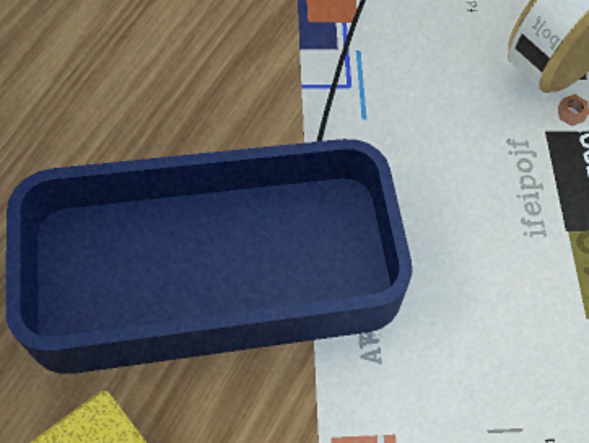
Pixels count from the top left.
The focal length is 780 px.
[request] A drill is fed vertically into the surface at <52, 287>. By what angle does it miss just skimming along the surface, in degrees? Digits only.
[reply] 90
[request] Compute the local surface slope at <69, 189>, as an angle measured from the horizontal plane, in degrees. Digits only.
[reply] 90
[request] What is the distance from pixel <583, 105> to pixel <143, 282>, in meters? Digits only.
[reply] 0.280
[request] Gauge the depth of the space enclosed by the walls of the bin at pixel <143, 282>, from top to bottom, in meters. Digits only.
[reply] 0.030
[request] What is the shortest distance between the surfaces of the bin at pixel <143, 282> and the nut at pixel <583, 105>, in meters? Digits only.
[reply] 0.127
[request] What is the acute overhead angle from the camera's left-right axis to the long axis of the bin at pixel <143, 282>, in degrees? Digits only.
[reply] 8
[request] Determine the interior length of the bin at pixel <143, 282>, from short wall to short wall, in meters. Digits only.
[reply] 0.180
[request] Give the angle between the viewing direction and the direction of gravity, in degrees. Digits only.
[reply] 28
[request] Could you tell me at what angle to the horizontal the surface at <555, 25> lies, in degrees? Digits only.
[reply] 56
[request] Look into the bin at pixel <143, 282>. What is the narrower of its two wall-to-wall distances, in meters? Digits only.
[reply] 0.084
